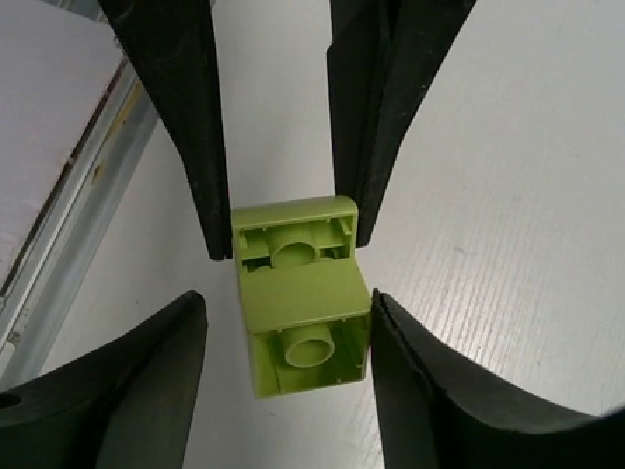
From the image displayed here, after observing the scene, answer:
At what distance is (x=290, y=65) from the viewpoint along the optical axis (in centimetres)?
35.7

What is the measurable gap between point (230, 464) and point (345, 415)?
0.226 ft

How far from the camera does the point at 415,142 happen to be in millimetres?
344

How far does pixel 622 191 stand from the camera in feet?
1.099

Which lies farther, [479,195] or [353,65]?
[479,195]

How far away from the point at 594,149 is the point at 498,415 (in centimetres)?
32.1

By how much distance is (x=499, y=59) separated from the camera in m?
0.357

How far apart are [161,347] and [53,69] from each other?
317mm

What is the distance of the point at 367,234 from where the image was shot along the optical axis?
0.504 ft

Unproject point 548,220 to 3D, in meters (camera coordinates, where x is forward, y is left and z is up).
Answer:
(0.331, -0.143, 0.008)

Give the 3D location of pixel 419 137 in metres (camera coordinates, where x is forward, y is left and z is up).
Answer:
(0.344, -0.067, 0.060)

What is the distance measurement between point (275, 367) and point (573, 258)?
243mm

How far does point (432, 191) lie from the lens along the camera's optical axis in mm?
336

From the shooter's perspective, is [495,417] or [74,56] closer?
[495,417]

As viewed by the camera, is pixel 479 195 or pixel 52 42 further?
pixel 52 42

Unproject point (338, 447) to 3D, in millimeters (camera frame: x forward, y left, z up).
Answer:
(301, -14, -118)

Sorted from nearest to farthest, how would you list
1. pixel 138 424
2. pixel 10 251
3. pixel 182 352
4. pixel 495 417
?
pixel 495 417, pixel 138 424, pixel 182 352, pixel 10 251

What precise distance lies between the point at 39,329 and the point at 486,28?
1.108 ft

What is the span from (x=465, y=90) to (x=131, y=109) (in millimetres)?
215

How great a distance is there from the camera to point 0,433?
0.168ft

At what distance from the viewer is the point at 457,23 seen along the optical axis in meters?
0.110

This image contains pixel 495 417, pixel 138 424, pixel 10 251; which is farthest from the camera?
pixel 10 251

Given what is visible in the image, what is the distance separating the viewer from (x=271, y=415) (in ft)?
1.003
